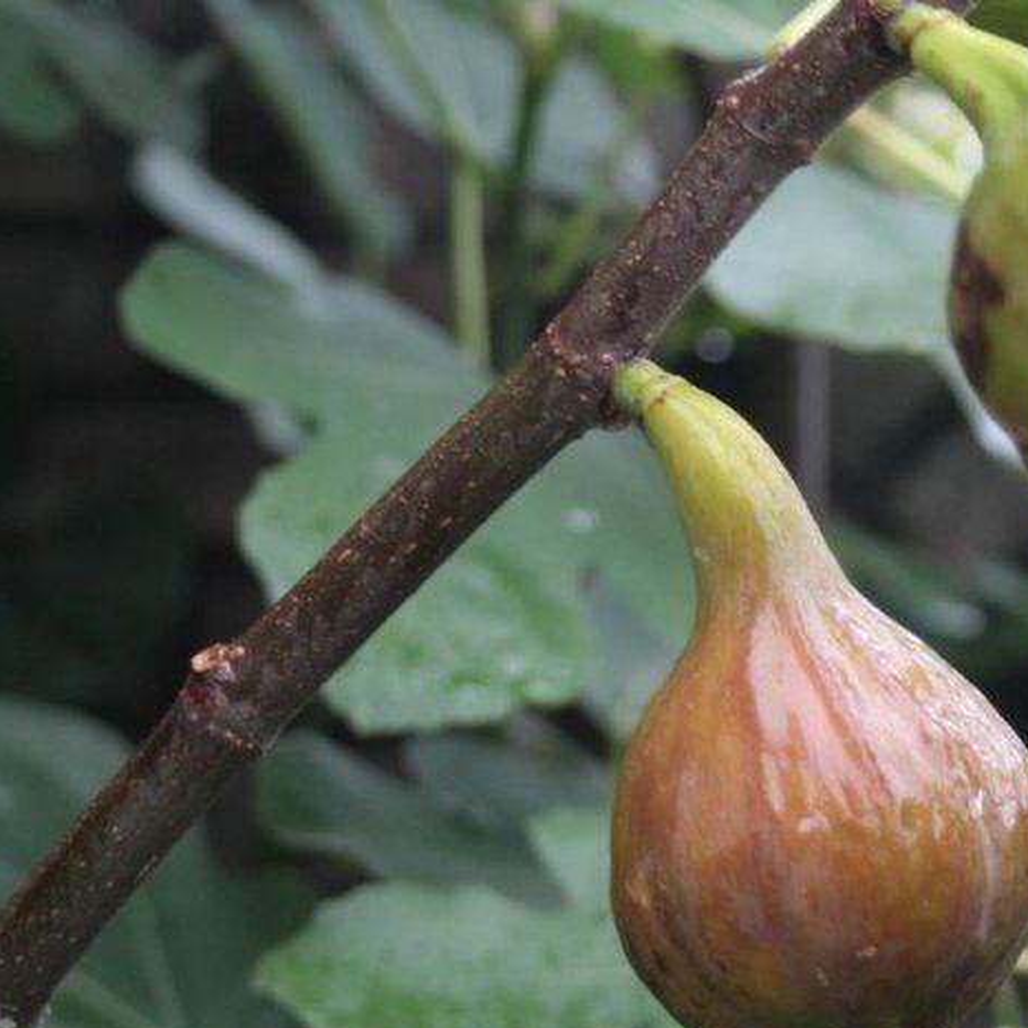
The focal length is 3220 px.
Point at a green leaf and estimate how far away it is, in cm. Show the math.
Pixel: (365, 448)
Opposite edges: (153, 254), (590, 651)
Apparent size = √((590 − 153)² + (651 − 254)²) = 590 px
Actual size ≈ 9.3 cm
Depth = focal length × actual size / apparent size = 3220 × 9.3 / 590 = 50.8 cm
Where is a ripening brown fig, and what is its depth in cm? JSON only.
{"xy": [808, 786], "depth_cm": 33.3}
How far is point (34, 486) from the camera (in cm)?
69.9
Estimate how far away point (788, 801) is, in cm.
33.3
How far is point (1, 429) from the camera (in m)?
0.673
